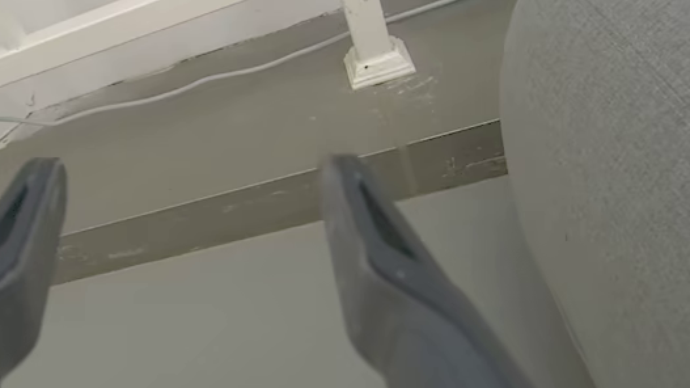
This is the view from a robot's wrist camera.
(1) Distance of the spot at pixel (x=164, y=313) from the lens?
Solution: It's roughly 26.4 in from the lens.
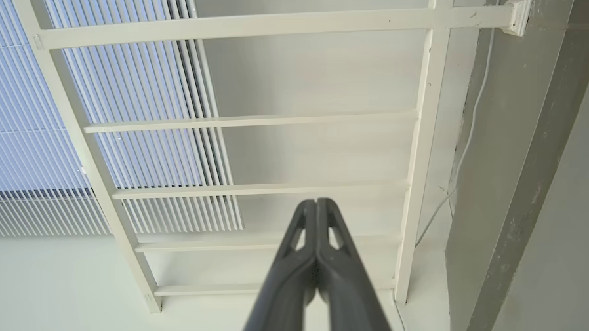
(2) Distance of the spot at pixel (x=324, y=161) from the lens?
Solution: It's roughly 42.4 in from the lens.
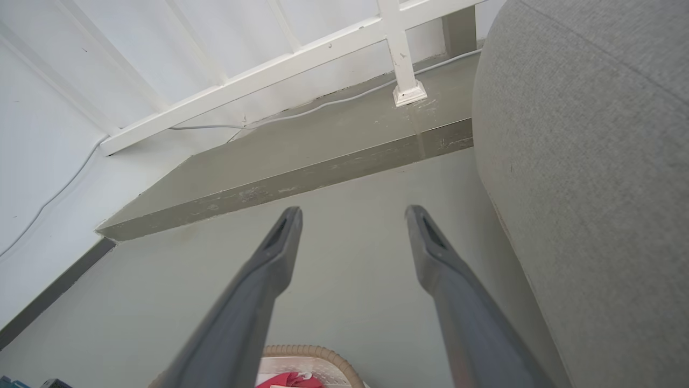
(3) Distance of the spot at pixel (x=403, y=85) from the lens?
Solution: It's roughly 22.8 in from the lens.
